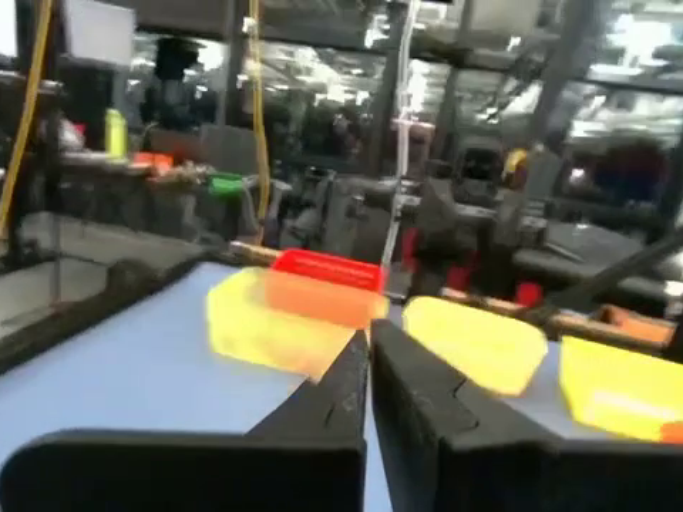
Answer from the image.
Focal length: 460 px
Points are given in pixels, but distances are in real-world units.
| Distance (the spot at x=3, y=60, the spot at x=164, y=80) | 40.8 in |
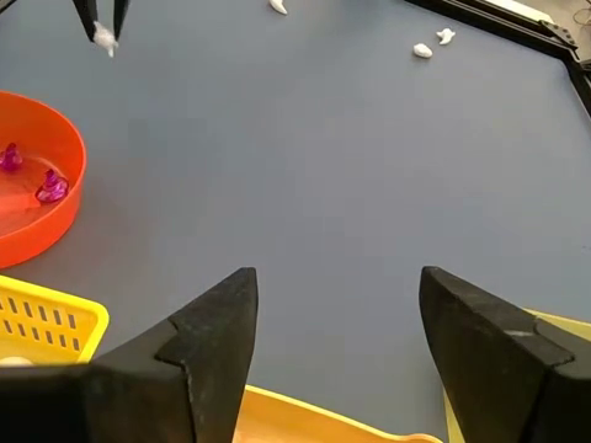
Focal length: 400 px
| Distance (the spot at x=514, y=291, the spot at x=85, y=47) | 17.6 in |
